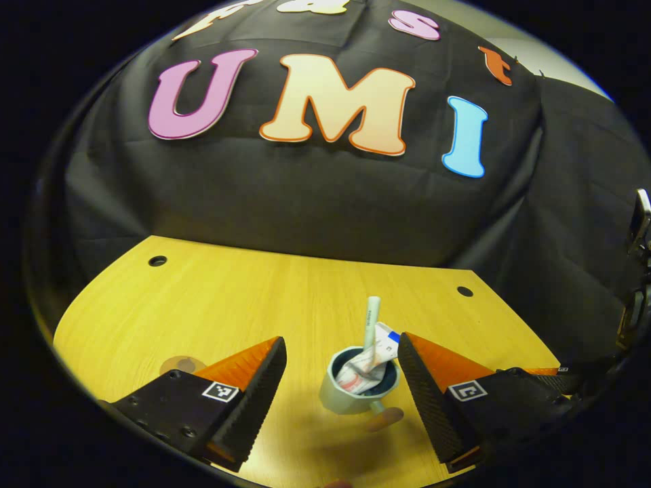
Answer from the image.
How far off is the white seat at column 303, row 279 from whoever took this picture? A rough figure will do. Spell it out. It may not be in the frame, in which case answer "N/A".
N/A
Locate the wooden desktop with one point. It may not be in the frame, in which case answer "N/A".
column 215, row 305
